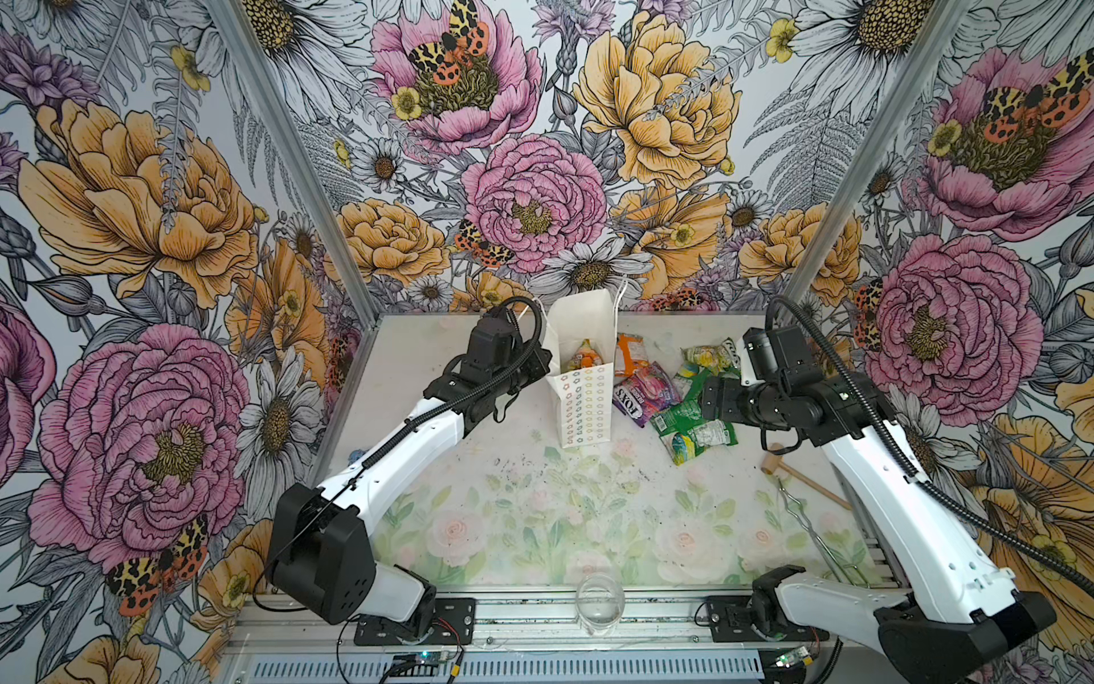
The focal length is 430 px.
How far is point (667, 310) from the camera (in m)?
1.28
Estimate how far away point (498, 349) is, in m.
0.63
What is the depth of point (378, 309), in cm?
126.4
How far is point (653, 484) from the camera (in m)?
0.92
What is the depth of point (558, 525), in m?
0.86
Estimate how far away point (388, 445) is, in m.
0.50
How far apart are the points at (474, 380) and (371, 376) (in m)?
0.61
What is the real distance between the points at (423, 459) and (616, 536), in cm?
48.9
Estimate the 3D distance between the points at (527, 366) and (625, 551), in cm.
41.7
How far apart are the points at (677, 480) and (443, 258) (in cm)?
78.9
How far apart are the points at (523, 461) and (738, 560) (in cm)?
46.6
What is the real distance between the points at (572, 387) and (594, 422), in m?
0.15
